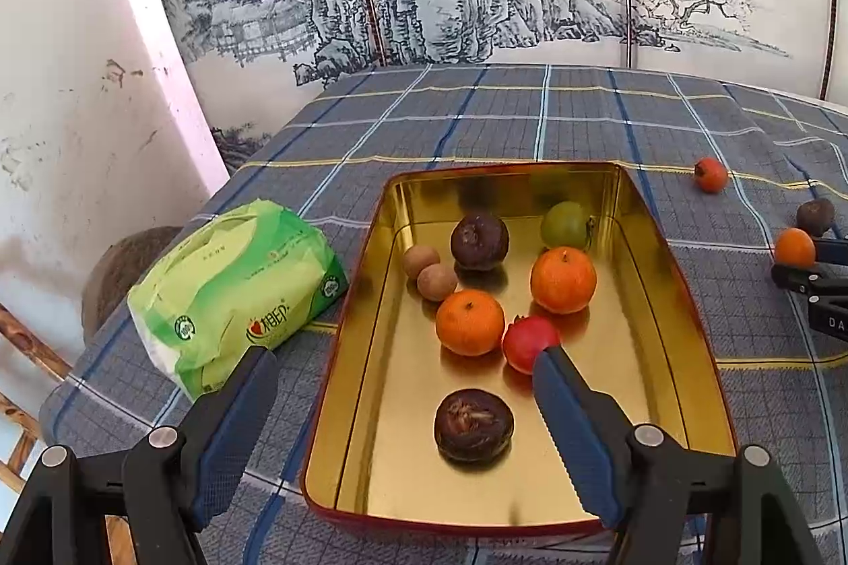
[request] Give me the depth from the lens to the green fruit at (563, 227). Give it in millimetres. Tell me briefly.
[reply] Estimated at 258 mm.
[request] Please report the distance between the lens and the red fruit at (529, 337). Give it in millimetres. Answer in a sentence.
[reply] I'd say 201 mm.
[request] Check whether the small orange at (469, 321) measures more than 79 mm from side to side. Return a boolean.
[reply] false
